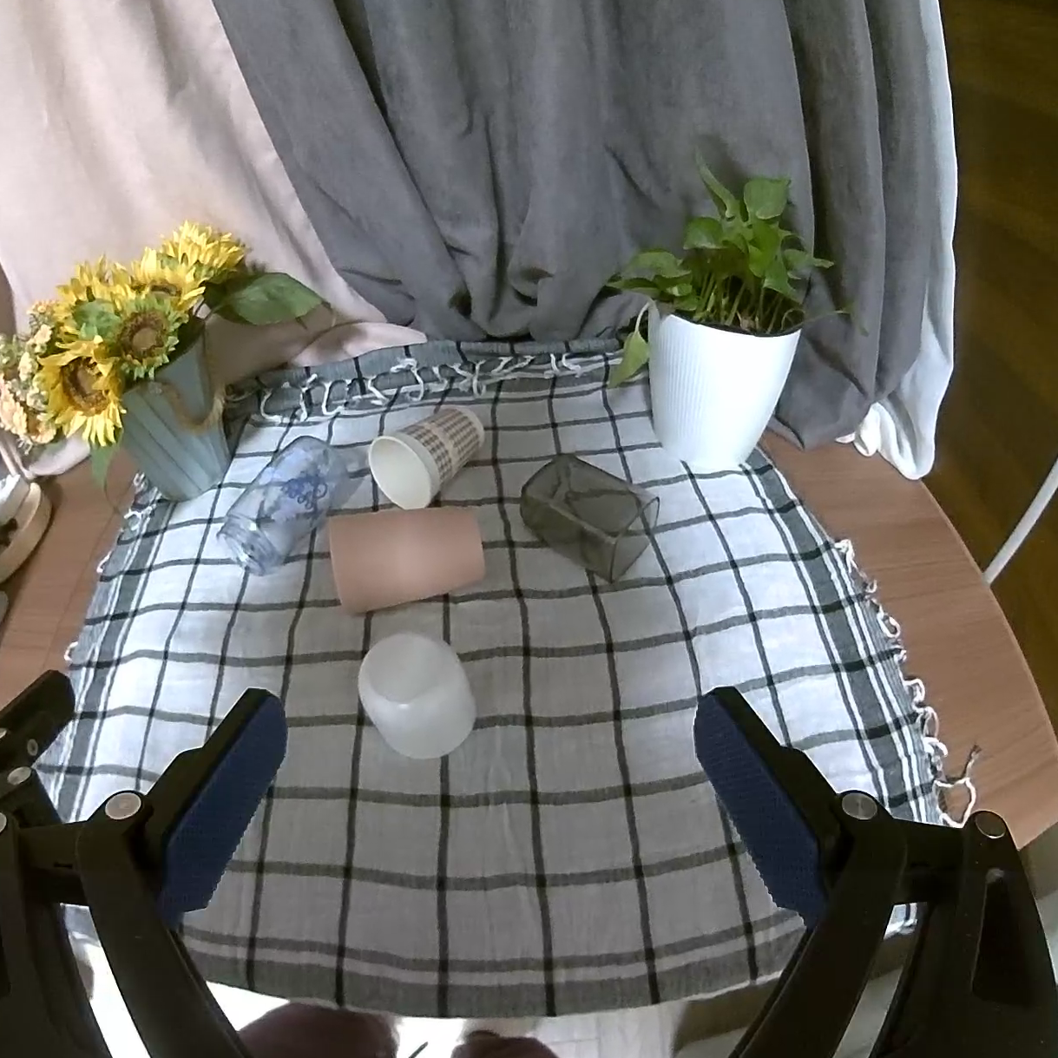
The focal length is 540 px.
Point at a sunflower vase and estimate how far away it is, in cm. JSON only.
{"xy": [174, 445], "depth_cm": 46.9}
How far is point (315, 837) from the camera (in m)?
0.291
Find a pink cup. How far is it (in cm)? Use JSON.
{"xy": [404, 556], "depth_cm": 37.0}
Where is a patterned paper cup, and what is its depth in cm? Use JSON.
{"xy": [423, 454], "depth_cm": 43.8}
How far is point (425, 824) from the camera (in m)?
0.295
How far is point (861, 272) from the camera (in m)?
0.349
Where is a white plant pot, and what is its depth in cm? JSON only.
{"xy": [719, 388], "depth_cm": 40.9}
